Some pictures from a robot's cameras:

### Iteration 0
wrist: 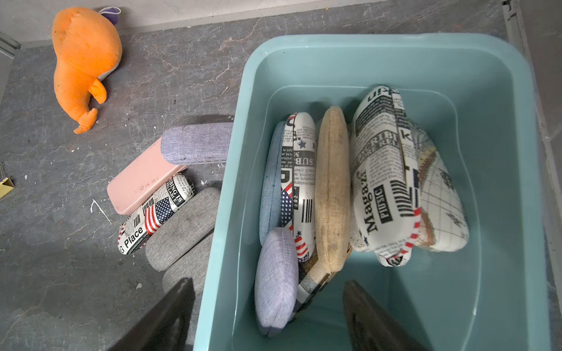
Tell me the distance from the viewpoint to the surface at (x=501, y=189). That's 14.8cm.
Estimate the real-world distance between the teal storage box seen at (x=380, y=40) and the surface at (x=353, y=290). Roughly 19.0cm.
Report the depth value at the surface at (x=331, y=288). Around 29.5cm.
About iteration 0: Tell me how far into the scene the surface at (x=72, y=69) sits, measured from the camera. Depth: 39.5cm.

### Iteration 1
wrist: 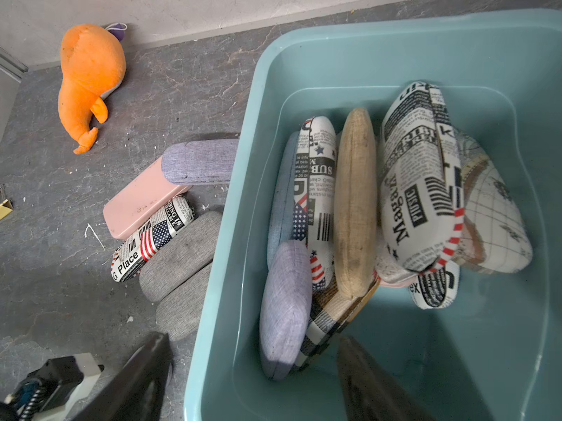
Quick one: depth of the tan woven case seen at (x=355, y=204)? Its depth is about 19.6cm.
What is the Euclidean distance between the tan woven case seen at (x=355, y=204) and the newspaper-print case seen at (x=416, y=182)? My estimate is 4.5cm.
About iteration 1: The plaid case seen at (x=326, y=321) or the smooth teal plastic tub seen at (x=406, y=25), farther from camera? The plaid case is more distant.
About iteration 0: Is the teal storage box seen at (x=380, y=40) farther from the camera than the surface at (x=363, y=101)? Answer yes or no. No

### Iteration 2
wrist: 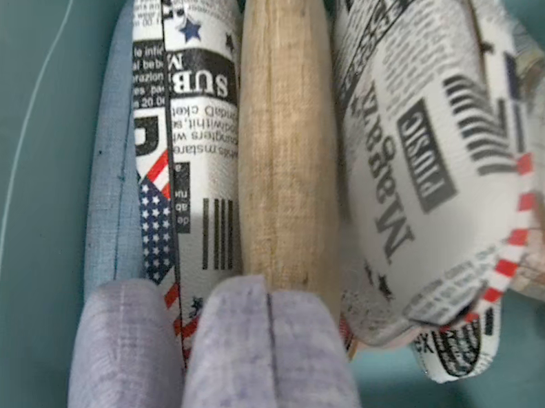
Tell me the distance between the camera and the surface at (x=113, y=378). 11.1cm from the camera.
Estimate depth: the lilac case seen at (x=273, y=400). Its depth is about 7.1cm.
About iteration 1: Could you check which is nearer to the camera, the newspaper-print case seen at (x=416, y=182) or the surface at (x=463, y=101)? The newspaper-print case seen at (x=416, y=182) is nearer the lens.
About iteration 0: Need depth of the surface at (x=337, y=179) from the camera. I'd estimate 18.5cm.
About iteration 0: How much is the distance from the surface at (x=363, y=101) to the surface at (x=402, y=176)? Roughly 10.2cm in a straight line.
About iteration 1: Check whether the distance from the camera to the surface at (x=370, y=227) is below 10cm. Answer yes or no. No
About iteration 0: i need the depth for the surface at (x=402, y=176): It's about 14.9cm away.
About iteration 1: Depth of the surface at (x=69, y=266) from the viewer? 39.8cm or so.
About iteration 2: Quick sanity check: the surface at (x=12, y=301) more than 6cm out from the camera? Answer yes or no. Yes
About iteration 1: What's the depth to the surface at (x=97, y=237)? Estimated at 40.2cm.
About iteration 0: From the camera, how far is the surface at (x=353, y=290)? Roughly 8.5cm from the viewpoint.
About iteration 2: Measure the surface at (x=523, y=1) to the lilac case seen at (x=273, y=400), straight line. Approximately 21.2cm.
